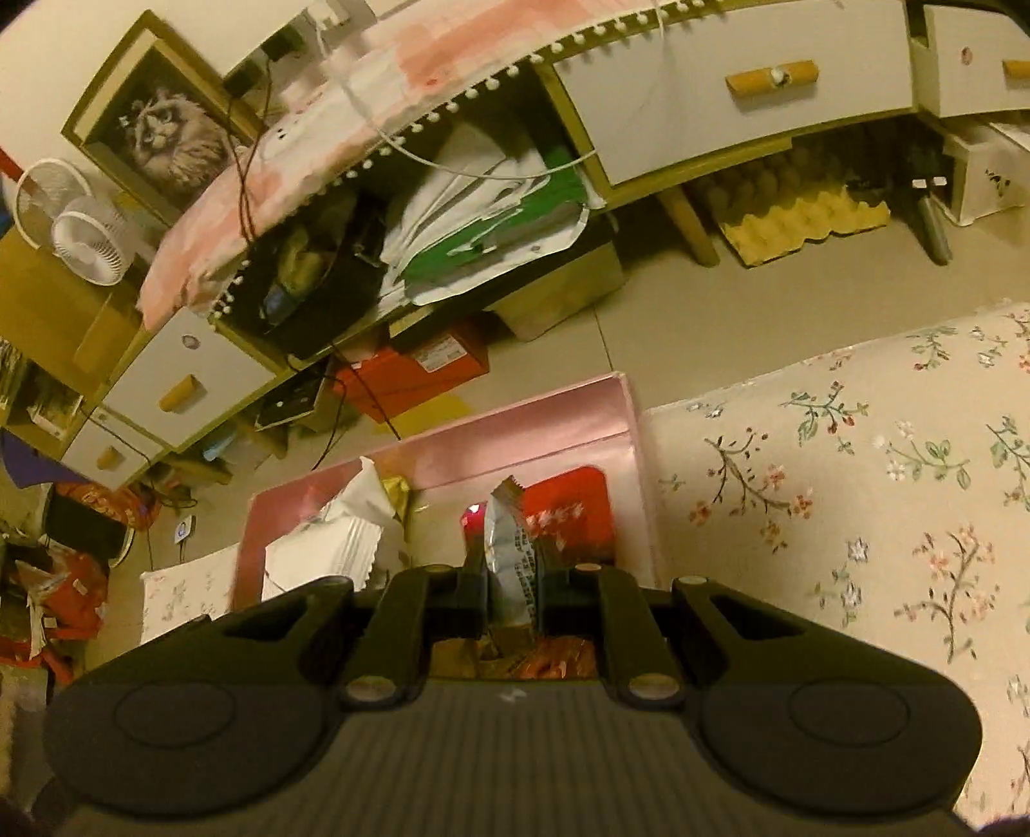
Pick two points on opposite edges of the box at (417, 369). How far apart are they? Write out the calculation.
Actual size ≈ 24.1 cm
Opposite edges: (347, 401), (482, 341)
Size in the image = √((482 − 347)² + (401 − 341)²) = 148 px
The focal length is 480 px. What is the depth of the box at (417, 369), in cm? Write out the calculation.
Distance = focal length × actual size / size in the image = 480 × 24.1 / 148 = 78.2 cm
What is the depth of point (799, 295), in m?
0.547
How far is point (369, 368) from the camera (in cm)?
70.4
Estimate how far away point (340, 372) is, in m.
0.727
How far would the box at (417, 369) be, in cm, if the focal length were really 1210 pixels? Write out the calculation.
Distance = focal length × actual size / size in the image = 1210 × 24.1 / 148 = 197.0 cm
